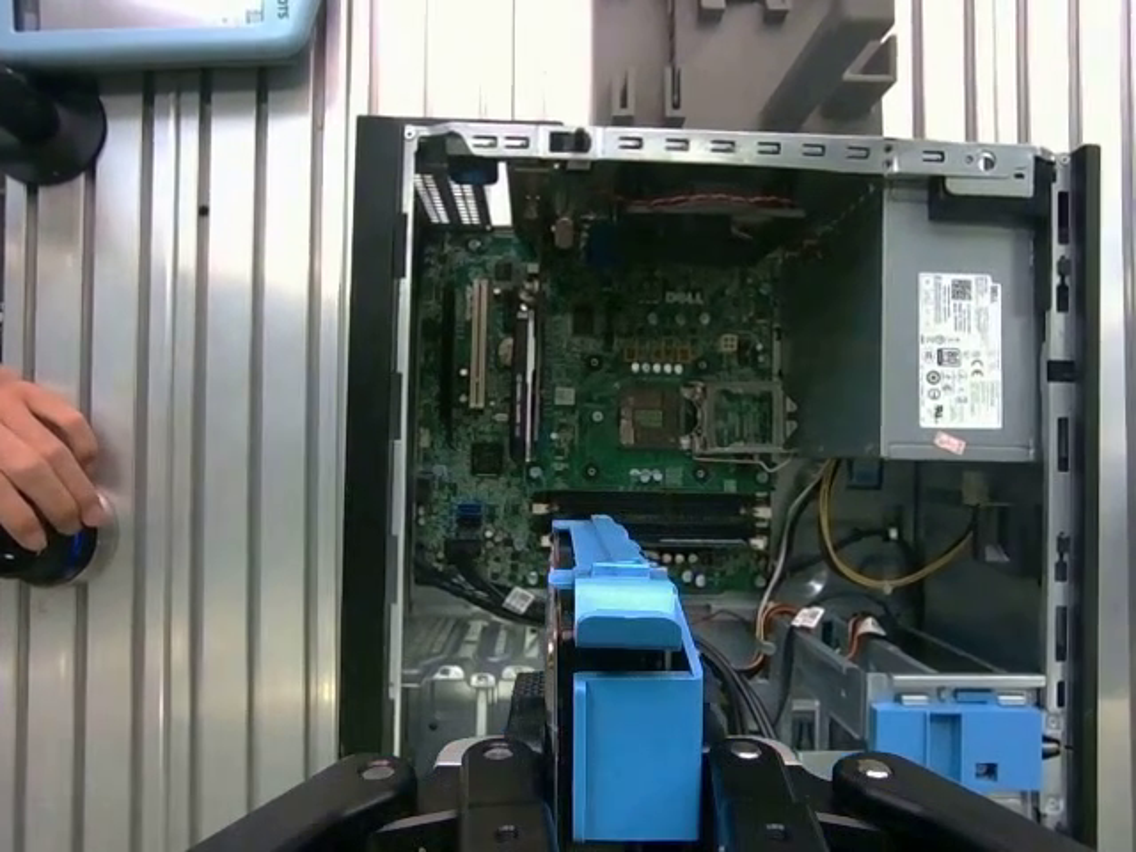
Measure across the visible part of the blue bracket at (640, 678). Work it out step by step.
True size ≈ 2.2 cm
Endpoints: (573, 685), (702, 673)
Size in pixels = √((702 - 573)² + (685 - 673)²) = 130 px
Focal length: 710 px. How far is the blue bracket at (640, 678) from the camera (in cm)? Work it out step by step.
Distance from the camera = focal length · true size / size in pixels = 710 · 2.2 / 130 = 12.0 cm
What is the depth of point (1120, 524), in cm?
51.4
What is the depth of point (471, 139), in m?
0.327
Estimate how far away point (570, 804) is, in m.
0.113
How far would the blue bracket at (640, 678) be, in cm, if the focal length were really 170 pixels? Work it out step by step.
Distance from the camera = focal length · true size / size in pixels = 170 · 2.2 / 130 = 2.9 cm
